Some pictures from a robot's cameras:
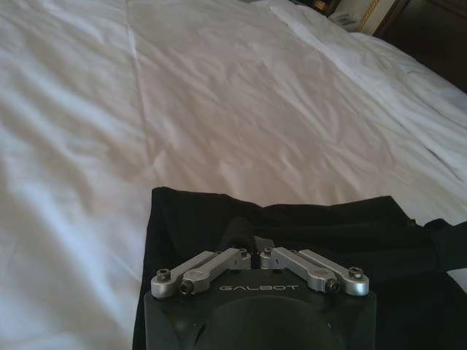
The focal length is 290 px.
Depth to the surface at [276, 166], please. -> 20.1 in
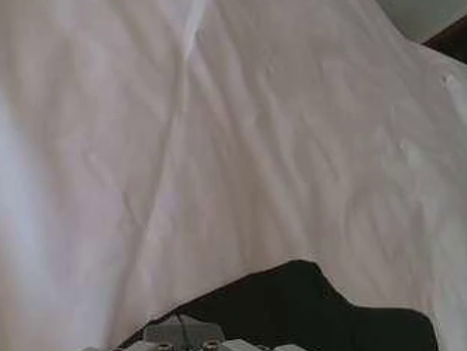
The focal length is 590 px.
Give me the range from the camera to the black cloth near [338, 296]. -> 16.7 in
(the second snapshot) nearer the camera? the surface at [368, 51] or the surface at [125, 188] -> the surface at [125, 188]
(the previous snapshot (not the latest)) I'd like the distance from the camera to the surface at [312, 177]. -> 20.8 in
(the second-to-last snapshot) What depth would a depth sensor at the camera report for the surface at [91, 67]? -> 19.8 in
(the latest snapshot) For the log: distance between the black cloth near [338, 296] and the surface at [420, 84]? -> 34.5 in
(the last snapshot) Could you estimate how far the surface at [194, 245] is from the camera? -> 12.6 in
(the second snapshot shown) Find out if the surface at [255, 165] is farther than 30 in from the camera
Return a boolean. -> false
